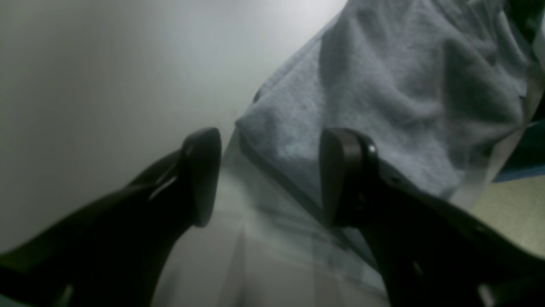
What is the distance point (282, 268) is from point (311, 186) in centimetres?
6.2

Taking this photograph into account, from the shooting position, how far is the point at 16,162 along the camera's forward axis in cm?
15.3

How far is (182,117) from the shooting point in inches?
6.58

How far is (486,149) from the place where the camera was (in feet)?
0.62

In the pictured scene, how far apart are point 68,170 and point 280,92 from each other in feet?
0.51

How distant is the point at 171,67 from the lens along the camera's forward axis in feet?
0.56

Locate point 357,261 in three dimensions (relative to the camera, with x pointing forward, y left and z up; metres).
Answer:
(0.168, -0.058, -0.077)

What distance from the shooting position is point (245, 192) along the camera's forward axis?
166 mm

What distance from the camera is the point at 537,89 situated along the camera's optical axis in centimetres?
20.0

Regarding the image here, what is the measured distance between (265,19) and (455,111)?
0.17 meters

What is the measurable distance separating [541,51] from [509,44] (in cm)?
3.5

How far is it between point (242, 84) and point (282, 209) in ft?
0.32

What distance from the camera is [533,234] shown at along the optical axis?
3.116 ft

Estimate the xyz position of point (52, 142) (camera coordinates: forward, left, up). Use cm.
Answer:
(15.7, 15.5, 0.9)

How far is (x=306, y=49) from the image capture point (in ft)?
0.59

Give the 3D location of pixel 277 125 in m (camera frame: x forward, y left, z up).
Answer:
(0.163, 0.000, 0.021)

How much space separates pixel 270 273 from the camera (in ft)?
0.54
